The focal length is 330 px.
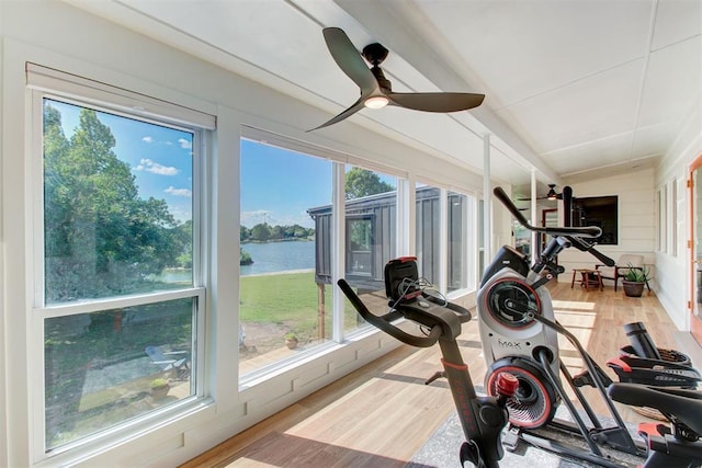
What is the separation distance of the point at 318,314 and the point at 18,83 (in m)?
2.52

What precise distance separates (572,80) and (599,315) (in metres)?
4.10

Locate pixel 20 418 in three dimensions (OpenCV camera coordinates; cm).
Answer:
(-145, 81, 145)

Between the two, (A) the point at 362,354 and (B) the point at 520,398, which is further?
(A) the point at 362,354

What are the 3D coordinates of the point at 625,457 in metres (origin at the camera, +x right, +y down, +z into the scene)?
(1.59, 1.30, 1.91)

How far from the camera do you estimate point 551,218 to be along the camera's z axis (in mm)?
9242

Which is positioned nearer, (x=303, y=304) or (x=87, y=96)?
(x=87, y=96)

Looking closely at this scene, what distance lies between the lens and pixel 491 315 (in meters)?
2.27

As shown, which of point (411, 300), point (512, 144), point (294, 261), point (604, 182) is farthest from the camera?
point (604, 182)

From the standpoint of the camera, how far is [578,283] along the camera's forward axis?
815 centimetres

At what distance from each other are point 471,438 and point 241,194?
2.08 m

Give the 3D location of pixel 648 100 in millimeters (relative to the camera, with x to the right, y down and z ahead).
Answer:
(3102, -1394, 3443)

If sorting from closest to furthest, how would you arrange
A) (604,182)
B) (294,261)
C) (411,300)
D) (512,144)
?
(411,300) → (294,261) → (512,144) → (604,182)

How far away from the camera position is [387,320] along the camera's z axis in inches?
56.4

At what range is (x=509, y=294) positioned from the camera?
2.21m

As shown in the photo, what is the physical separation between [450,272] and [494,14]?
4.28 meters

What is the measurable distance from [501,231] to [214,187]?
6.61 m

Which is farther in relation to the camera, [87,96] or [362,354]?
[362,354]

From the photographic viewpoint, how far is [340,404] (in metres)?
2.61

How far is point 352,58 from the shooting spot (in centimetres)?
143

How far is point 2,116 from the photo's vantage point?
4.57 ft

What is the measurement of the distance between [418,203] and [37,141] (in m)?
3.90

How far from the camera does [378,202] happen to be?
12.9 feet
